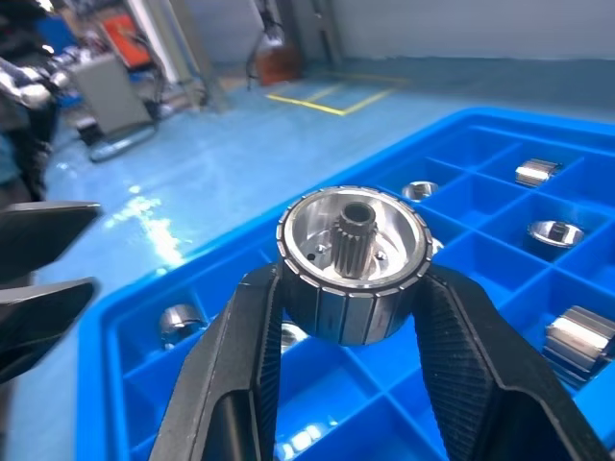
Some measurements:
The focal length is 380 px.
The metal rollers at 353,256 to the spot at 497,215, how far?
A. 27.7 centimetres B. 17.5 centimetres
B. 17.5 centimetres
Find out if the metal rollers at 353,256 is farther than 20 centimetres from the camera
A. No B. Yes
A. No
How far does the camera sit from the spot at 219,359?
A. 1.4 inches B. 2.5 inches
B. 2.5 inches
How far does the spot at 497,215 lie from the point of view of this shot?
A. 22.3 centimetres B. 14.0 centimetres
A. 22.3 centimetres
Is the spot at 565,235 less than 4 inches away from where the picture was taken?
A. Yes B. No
B. No
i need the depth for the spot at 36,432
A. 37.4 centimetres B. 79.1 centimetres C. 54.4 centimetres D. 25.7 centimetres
D. 25.7 centimetres
